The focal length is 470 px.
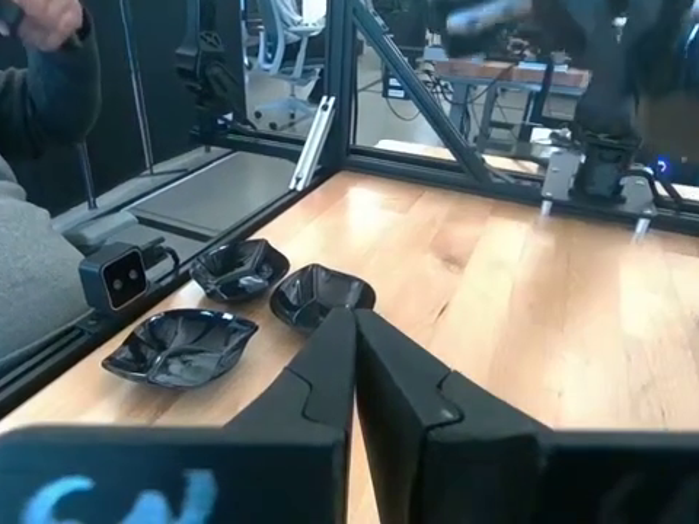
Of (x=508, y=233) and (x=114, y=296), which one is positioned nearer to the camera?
(x=114, y=296)

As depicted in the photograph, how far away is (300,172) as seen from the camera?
0.657m

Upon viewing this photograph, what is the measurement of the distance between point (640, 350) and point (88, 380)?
0.438 meters

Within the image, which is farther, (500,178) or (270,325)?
(500,178)

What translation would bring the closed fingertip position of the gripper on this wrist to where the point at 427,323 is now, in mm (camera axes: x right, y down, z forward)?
(66, 36, 310)

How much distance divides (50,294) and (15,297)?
4.3cm

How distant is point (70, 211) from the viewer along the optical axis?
89.34 inches

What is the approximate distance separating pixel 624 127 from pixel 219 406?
537 mm

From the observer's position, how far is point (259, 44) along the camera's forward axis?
3368 millimetres

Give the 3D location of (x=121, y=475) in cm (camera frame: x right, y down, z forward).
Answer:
(-1.7, 1.5, 3.3)

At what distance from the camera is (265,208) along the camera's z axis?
0.591 meters

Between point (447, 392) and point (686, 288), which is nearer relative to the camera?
point (447, 392)

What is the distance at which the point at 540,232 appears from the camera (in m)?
0.584

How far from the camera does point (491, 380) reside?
0.367m

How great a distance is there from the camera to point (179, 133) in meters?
2.896

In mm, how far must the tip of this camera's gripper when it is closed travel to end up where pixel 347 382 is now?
38

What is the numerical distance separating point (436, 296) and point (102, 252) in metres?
0.300

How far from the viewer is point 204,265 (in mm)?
427

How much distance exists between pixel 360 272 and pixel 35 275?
404mm

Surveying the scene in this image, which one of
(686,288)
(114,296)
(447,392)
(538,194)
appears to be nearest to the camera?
(447,392)

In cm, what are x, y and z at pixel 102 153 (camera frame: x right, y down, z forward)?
(-131.3, -57.8, 238.9)

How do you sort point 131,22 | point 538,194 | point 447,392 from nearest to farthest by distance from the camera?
point 447,392, point 538,194, point 131,22

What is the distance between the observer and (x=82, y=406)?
0.311 m

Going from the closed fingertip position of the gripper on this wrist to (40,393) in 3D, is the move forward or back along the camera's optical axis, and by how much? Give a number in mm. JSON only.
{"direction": "forward", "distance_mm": 209}

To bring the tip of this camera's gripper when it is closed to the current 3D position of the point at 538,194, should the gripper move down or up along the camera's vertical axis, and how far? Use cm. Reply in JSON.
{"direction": "up", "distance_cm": 10.6}

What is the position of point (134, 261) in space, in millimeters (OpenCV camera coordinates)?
(-184, -1, 389)

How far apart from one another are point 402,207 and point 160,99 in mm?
2521
